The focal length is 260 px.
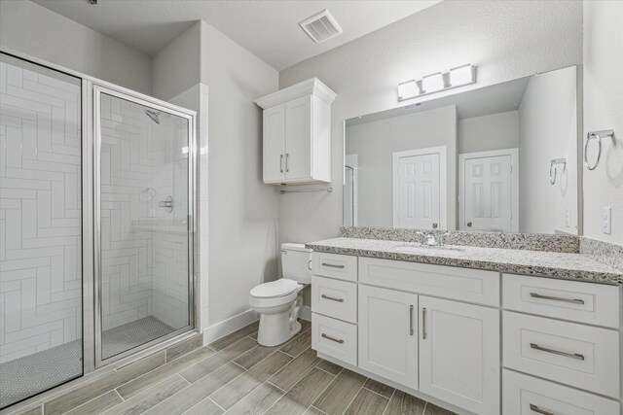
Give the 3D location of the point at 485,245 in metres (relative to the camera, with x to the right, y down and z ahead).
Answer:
(1.17, 0.26, 1.73)

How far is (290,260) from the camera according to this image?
97.0 inches

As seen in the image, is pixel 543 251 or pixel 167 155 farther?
pixel 167 155

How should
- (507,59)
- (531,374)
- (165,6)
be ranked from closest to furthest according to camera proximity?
(531,374) < (507,59) < (165,6)

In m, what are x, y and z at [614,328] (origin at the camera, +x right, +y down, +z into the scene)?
(1.17, 0.46, 0.99)

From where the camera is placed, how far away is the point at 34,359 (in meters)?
1.80

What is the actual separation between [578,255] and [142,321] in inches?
121

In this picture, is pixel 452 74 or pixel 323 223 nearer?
pixel 452 74

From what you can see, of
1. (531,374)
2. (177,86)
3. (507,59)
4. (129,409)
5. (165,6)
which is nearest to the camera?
(531,374)

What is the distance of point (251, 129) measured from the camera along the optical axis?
2.59m

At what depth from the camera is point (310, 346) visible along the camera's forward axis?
82.1 inches

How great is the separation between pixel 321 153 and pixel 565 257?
5.77ft

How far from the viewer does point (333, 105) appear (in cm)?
243

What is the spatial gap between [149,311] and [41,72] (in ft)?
6.06

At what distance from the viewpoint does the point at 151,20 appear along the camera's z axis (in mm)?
2143

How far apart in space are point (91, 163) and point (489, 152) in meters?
2.60

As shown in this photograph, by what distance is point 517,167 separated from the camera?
1.64 meters

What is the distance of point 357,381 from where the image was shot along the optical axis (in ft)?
5.43

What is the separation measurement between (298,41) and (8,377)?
10.6 feet

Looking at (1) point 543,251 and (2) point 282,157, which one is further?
(2) point 282,157

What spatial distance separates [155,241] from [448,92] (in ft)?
8.59

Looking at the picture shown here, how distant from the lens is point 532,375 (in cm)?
113

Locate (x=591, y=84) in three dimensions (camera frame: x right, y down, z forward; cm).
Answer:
(149, -66, 136)
